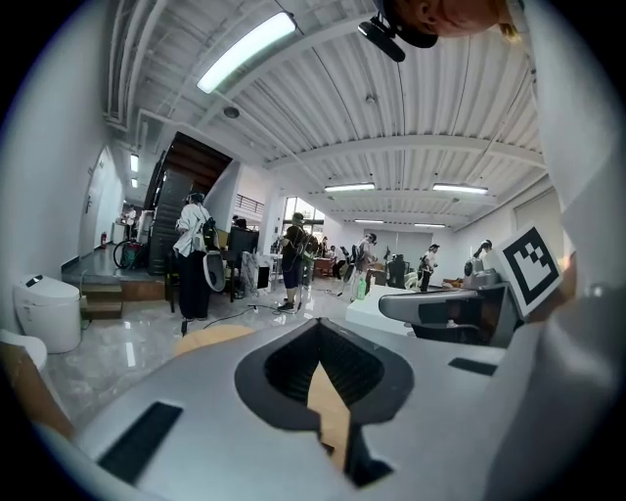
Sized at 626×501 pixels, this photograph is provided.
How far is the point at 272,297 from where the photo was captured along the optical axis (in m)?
2.635

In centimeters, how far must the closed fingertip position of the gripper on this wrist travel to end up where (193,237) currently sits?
173.7

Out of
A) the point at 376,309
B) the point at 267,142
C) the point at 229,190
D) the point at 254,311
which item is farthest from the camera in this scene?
the point at 229,190

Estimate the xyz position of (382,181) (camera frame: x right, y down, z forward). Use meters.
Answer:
(1.586, -1.557, 3.127)

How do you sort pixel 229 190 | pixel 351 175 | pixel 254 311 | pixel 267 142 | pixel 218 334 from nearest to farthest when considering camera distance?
pixel 218 334 → pixel 254 311 → pixel 267 142 → pixel 229 190 → pixel 351 175

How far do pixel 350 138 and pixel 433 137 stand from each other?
4.053 ft

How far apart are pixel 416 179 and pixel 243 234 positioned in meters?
3.912

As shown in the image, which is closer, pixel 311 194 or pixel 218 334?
pixel 218 334

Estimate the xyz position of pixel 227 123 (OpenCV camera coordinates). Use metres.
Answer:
(-1.408, -1.982, 1.729)

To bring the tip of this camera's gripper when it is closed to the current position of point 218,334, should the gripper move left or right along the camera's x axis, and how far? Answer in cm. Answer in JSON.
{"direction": "left", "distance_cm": 56.2}

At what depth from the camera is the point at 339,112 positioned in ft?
4.915

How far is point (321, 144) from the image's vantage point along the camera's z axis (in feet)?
7.274

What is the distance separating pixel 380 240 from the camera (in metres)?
5.160

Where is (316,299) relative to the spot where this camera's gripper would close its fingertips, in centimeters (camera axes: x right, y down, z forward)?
(1.0, 101.5, 278.7)

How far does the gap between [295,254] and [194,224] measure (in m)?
1.402

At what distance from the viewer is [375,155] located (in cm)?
227.5

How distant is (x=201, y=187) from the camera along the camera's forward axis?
2682 millimetres

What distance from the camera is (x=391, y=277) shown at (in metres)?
3.278

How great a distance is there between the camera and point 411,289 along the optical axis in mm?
2980

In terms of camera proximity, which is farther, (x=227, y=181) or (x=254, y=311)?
(x=227, y=181)

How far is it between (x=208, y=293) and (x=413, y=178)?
410.0cm

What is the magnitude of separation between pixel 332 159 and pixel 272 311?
2925 millimetres

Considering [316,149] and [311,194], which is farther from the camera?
[311,194]

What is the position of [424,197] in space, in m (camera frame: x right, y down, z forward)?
(2.660, -1.237, 3.038)

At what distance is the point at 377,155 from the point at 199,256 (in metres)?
3.063

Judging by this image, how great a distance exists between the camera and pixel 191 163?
2139mm

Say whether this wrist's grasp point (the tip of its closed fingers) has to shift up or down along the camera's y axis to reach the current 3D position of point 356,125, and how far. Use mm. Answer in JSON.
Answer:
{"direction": "up", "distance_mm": 1775}
